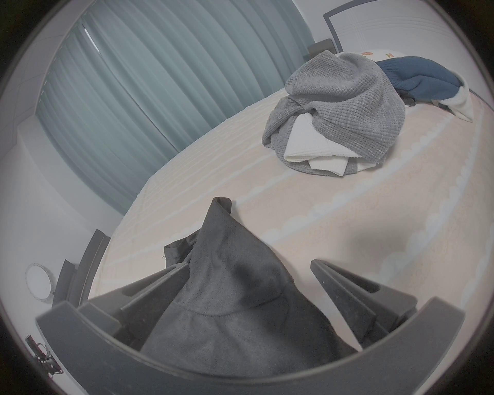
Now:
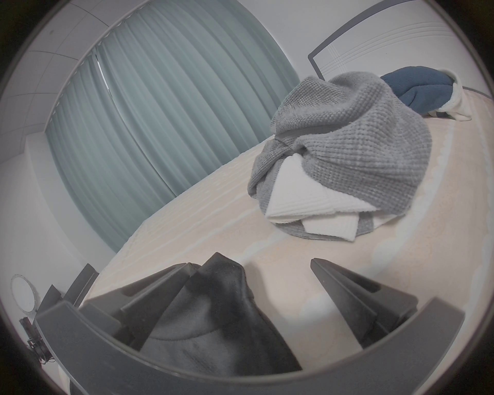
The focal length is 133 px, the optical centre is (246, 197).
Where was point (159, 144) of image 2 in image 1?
[158, 99]
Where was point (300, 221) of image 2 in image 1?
[307, 161]
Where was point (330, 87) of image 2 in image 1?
[341, 64]
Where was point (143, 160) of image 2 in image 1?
[142, 118]
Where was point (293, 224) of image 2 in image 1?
[302, 164]
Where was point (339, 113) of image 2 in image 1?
[343, 90]
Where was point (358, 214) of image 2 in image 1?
[347, 158]
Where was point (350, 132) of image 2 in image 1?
[346, 105]
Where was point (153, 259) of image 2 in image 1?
[175, 203]
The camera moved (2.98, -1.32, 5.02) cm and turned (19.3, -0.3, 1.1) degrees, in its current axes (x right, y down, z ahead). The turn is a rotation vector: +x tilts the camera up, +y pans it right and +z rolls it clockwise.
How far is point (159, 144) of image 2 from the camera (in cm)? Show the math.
In image 1: (158, 99)
Lens distortion: too large to triangulate
Estimated depth ≈ 107.8 cm
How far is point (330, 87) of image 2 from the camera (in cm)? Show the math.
In image 1: (341, 64)
Lens distortion: too large to triangulate
Estimated depth ≈ 9.8 cm
